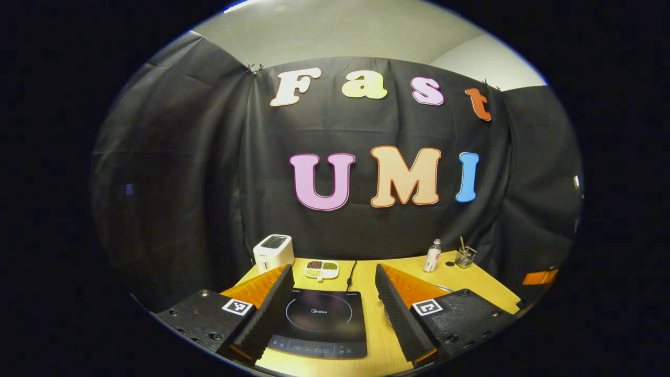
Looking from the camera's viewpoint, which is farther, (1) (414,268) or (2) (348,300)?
(1) (414,268)

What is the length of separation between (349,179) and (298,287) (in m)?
0.55

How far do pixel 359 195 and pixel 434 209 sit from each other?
1.294 ft

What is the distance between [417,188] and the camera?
27.73 inches

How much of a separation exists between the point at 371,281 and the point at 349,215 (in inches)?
13.75

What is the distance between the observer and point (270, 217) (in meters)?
0.77

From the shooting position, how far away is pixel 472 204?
27.51 inches

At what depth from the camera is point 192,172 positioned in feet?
1.56

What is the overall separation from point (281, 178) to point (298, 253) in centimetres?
42.9

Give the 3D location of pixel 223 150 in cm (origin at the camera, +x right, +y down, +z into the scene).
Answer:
(-54.8, -23.4, 66.4)

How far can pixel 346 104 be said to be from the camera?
68.3 cm

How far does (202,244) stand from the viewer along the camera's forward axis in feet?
1.62

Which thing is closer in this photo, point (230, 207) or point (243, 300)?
point (243, 300)

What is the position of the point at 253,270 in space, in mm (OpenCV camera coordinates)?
(-371, 404, 616)

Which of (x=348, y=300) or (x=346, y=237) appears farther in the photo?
(x=346, y=237)

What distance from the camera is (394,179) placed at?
0.70 m

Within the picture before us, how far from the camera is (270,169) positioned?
0.75m

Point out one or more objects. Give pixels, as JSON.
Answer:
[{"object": "cooktop", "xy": [319, 322]}]
